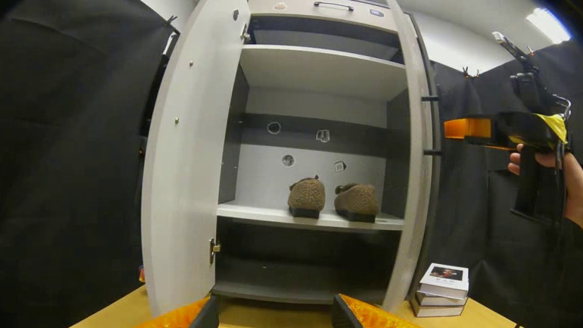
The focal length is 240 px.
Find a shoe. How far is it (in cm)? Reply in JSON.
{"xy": [306, 191], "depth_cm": 46.7}
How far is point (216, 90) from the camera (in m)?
0.403
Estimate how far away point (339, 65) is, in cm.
53.3
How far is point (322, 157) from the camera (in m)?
0.758
